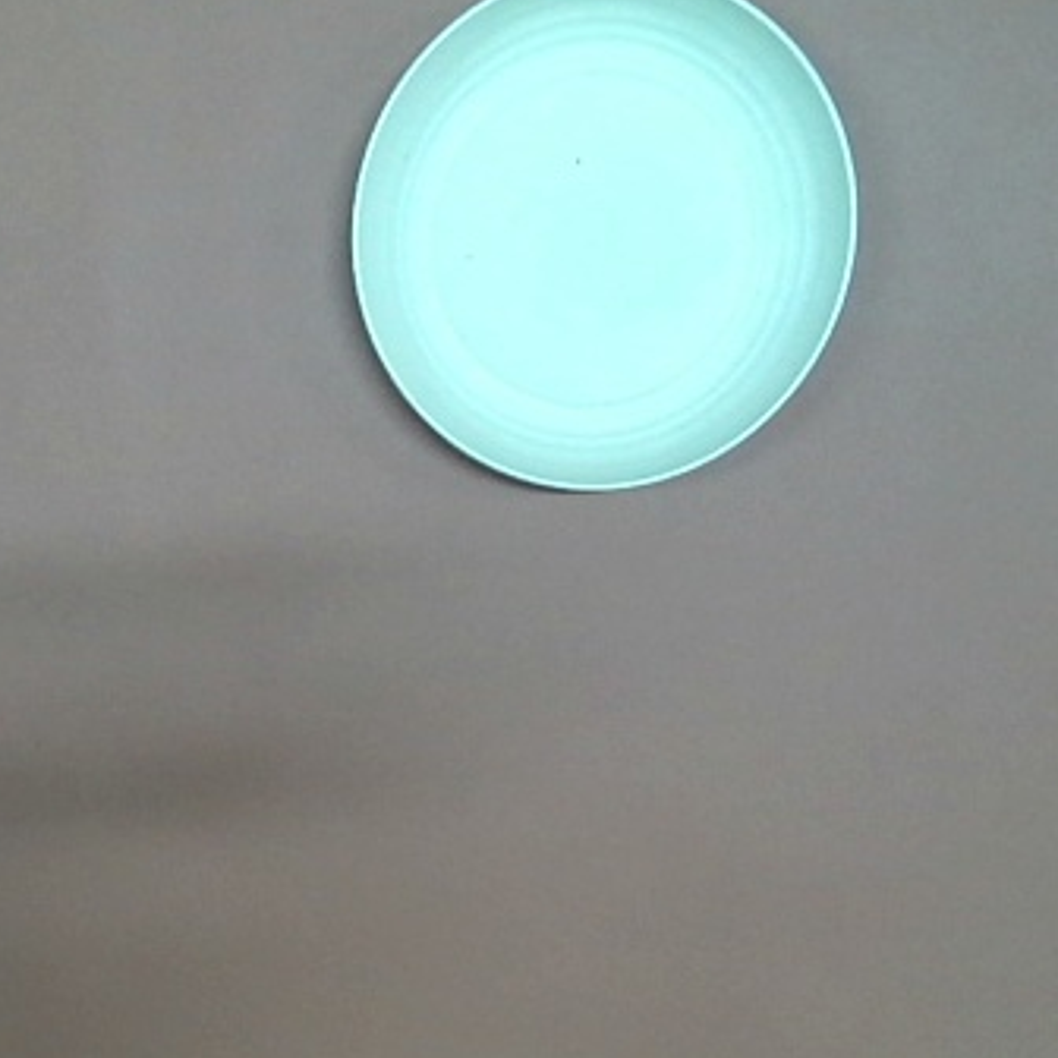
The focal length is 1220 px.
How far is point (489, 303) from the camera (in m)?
0.569
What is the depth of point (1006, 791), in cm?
62.0
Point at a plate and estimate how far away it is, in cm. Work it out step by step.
Location: (609, 190)
Opposite edges: (354, 226), (854, 226)
Span in pixels = 854 - 354 = 500 px
Actual span ≈ 22.4 cm
Depth = focal length × actual span / span in pixels = 1220 × 22.4 / 500 = 54.7 cm
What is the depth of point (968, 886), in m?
0.632
